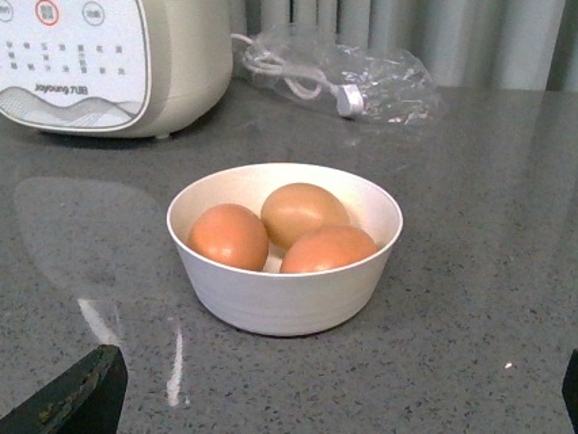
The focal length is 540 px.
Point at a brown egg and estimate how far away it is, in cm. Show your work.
Location: (228, 233)
Edges: (195, 222), (267, 246)
Apparent size = sqrt((267 - 195)^2 + (246 - 222)^2) = 76 px
Real size: about 3.9 cm
Distance = focal length * real size / apparent size = 540 * 3.9 / 76 = 27.7 cm
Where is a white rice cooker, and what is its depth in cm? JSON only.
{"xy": [95, 14], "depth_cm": 40.1}
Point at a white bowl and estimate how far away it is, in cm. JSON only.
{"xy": [270, 303], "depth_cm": 24.1}
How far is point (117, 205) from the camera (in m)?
0.385
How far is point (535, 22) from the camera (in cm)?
64.2
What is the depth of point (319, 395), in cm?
23.2
